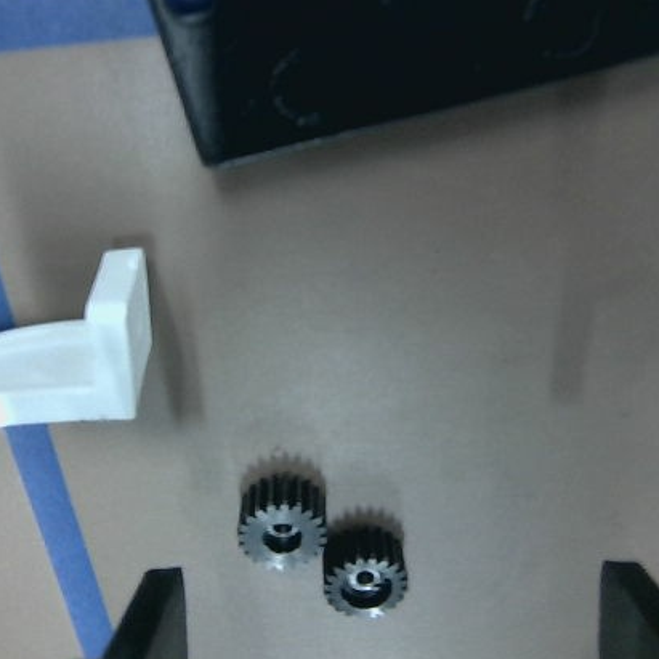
| gripper centering move for the gear at (283, 526) (m) | 0.024 left; 0.004 up |
| the gear at (283, 526) offset from the fingertips along pointing direction (m) | 0.022 |
